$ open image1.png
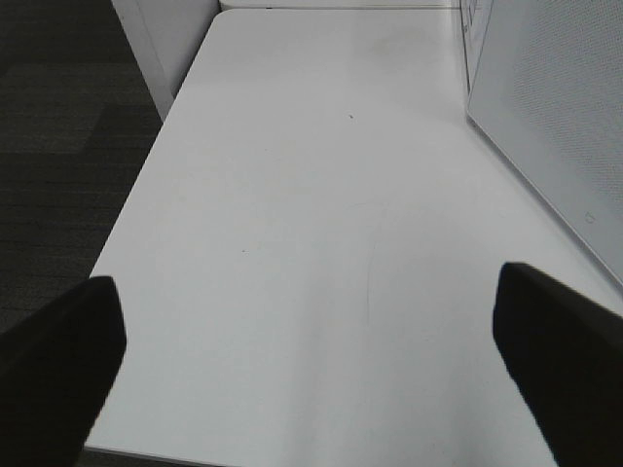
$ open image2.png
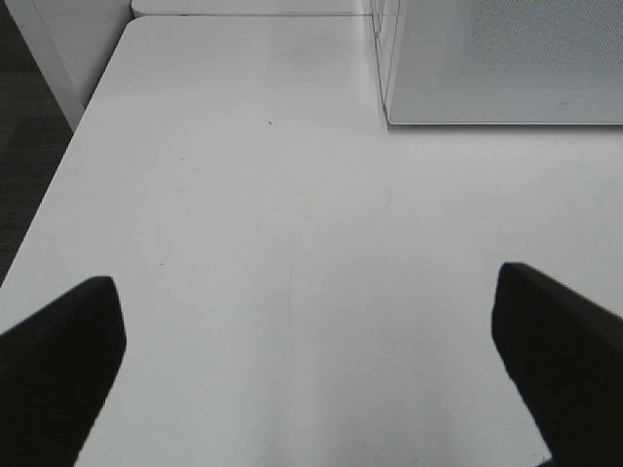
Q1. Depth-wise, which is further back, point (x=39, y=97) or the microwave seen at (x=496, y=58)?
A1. Point (x=39, y=97).

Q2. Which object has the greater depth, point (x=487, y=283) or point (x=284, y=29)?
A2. Point (x=284, y=29) is farther.

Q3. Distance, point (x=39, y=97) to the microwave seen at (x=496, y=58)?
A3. approx 1.658 m

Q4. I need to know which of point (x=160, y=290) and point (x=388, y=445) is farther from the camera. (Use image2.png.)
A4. Point (x=160, y=290) is further away.

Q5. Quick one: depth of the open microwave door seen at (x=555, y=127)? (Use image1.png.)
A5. I'd say 0.392 m.

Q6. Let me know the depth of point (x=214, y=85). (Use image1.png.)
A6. It's 0.590 m away.

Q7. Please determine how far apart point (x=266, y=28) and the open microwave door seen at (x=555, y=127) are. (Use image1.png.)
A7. Approximately 0.414 m.

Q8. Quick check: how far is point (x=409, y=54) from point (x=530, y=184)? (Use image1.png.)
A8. Just about 0.235 m.

